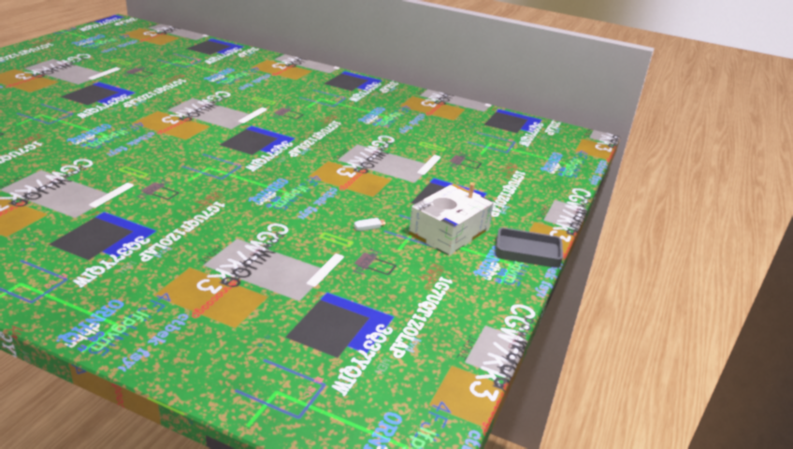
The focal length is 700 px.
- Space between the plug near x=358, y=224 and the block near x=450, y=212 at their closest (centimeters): 3
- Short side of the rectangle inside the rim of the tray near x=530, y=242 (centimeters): 4
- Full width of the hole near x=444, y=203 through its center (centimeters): 3
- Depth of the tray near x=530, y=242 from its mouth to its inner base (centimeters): 1
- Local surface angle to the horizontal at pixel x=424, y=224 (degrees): 90
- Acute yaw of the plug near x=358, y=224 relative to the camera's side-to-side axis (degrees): 23
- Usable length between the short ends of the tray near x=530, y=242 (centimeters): 7
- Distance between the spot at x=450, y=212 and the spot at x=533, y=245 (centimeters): 11
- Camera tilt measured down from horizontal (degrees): 32
